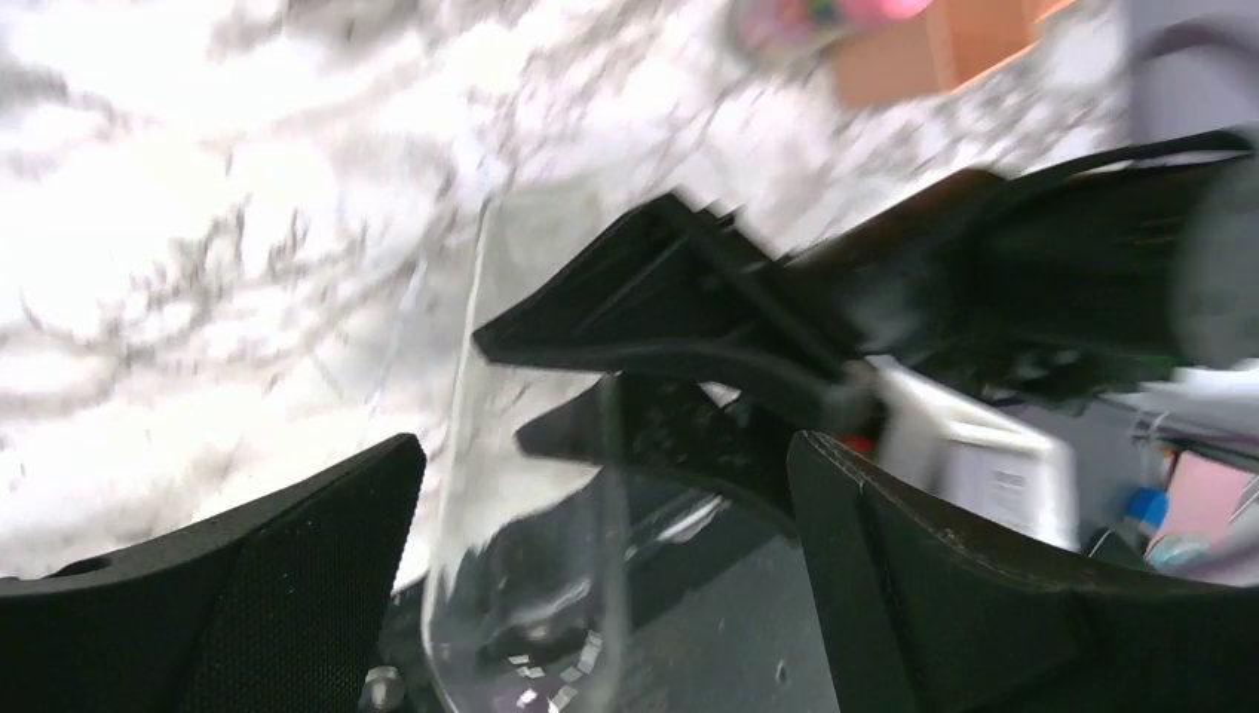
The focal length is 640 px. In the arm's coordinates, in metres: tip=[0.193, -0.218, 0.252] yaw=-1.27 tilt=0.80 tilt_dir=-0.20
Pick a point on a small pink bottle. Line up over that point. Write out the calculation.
Small pink bottle: pixel (780, 28)
Going straight down, the gripper lands at: (427, 327)
Offset right in the image: about 0.191 m
Offset up in the image: about 0.166 m
Image right, in the arm's axes = (cos(yaw), sin(yaw)) = (cos(-1.27), sin(-1.27)) = (0.296, -0.955)
Image up, in the arm's axes = (-sin(yaw), cos(yaw)) = (0.955, 0.296)
Move = offset right * image right + offset up * image up = 0.191 * (0.296, -0.955) + 0.166 * (0.955, 0.296) = (0.215, -0.133) m
New position = tip + move = (0.193, -0.218) + (0.215, -0.133) = (0.408, -0.351) m
Length of the move = sqrt(0.215^2 + (-0.133)^2) = 0.253 m
Lined up before moving (within 0.02 m)? 0.253 >= 0.02, so no
